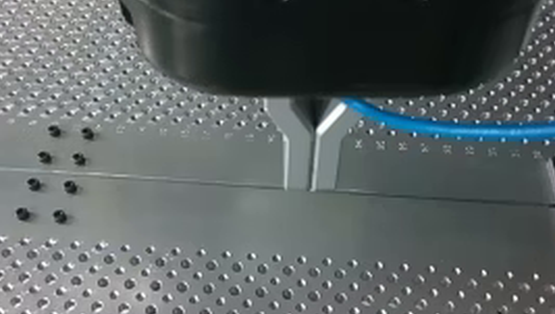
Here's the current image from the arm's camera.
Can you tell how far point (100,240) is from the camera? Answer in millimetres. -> 503 mm
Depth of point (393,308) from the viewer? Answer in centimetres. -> 47.5 cm
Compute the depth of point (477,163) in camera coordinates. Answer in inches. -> 22.3 in
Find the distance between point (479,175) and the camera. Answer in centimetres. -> 55.9 cm
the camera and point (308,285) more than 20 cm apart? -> yes
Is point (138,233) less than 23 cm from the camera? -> no
